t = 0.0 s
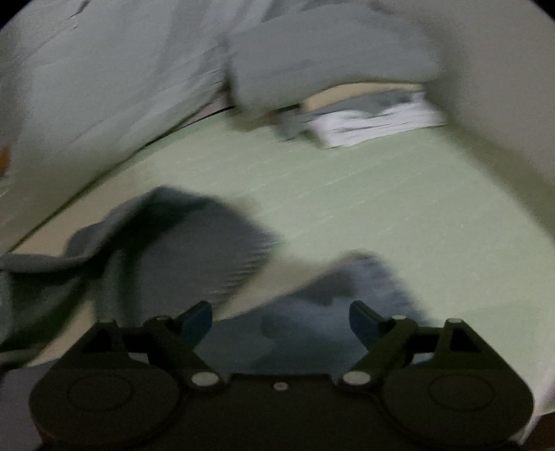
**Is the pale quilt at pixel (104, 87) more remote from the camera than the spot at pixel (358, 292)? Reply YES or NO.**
YES.

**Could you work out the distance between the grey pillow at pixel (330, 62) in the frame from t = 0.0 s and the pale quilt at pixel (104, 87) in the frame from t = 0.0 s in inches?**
13.8

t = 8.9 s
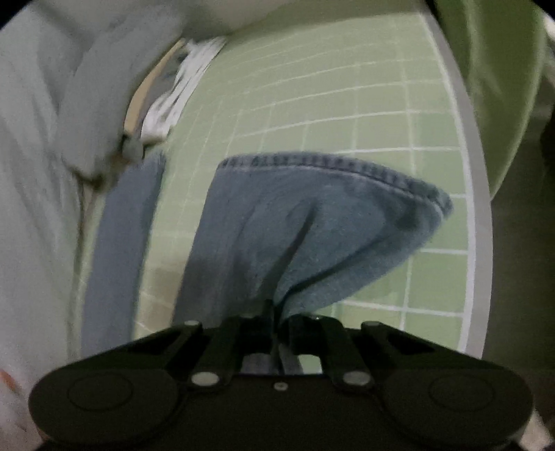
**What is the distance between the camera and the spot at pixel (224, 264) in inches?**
8.4

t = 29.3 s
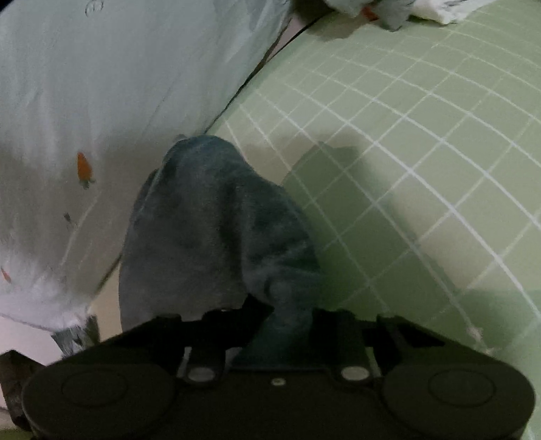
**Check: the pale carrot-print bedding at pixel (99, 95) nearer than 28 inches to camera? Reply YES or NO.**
YES.

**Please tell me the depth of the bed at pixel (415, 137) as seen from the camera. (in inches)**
7.0

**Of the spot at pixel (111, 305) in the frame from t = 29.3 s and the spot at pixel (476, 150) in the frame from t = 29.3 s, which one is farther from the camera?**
spot at pixel (111, 305) in the frame from t = 29.3 s

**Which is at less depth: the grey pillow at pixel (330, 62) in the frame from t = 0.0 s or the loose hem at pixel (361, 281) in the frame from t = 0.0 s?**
loose hem

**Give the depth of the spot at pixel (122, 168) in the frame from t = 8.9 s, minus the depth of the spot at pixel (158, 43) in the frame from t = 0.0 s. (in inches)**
5.1

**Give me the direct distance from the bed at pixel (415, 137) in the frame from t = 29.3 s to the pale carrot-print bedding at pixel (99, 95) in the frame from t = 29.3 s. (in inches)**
15.8

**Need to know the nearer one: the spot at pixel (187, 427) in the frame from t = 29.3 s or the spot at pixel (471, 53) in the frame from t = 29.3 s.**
spot at pixel (187, 427) in the frame from t = 29.3 s

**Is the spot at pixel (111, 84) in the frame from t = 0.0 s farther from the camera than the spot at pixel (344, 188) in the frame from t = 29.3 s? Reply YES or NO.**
YES.

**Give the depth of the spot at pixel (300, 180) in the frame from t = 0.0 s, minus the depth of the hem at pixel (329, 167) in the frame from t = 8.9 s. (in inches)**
4.3

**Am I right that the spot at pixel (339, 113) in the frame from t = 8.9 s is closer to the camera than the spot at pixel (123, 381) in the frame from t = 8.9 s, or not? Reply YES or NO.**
NO.

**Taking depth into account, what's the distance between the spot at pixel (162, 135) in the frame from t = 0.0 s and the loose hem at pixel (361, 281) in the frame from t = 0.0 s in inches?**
18.8

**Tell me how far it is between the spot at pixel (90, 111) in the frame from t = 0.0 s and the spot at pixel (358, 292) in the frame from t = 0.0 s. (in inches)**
18.4

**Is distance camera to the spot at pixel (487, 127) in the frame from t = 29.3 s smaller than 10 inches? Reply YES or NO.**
YES.

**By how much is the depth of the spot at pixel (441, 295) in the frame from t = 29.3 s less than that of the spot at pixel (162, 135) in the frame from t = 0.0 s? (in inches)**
13.2

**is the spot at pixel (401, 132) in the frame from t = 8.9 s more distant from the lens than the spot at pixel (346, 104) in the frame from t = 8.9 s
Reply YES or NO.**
NO.

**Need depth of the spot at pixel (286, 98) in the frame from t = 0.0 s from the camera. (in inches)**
12.1

